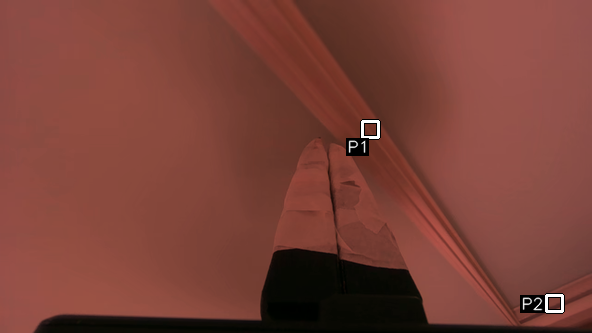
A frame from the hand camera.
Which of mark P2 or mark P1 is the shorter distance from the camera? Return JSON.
{"estimate": "mark P1"}
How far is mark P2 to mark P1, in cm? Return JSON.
{"estimate_cm": 57.3}
